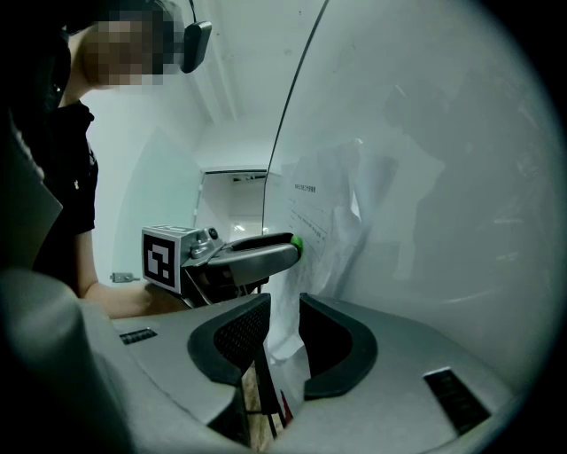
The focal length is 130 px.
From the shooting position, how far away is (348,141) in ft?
0.29

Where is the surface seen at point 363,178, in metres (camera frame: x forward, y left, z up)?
(0.074, -0.050, 0.029)

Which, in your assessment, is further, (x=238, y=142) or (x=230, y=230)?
(x=230, y=230)

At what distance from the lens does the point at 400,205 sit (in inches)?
2.01

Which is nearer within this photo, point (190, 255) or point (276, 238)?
point (190, 255)

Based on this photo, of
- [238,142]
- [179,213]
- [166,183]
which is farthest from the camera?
[238,142]

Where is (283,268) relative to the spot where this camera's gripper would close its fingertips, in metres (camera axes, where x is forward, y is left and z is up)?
(0.040, -0.007, 0.005)

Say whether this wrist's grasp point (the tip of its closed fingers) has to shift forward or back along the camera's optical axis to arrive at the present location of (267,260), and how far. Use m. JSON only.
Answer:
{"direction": "forward", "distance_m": 0.033}

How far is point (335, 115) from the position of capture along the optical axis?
103 millimetres

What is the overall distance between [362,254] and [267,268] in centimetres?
9.8

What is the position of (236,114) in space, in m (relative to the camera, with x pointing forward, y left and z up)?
(1.785, 0.781, 1.844)

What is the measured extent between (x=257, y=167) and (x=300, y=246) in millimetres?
1673

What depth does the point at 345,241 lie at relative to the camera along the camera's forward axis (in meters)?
0.09

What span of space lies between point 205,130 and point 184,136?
0.47 metres

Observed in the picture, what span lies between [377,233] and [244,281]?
13.3 cm

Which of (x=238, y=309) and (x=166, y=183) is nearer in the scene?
(x=238, y=309)

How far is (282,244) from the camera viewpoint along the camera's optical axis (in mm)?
152

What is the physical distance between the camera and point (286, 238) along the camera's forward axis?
0.602ft

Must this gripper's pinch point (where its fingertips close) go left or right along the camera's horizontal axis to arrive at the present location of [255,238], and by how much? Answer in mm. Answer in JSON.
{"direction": "left", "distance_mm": 33}

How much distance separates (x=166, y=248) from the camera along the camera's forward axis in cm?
10.9

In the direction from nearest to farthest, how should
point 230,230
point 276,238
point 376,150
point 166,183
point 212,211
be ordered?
point 376,150 → point 276,238 → point 166,183 → point 212,211 → point 230,230

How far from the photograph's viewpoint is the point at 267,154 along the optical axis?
1655 mm

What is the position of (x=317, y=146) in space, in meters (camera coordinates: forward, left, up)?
(0.142, -0.040, 0.093)

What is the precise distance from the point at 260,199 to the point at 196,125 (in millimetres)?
2214

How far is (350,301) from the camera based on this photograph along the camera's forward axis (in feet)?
0.28

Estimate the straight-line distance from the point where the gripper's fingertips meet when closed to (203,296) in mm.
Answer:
87

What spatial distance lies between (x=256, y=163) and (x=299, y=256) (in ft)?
5.66
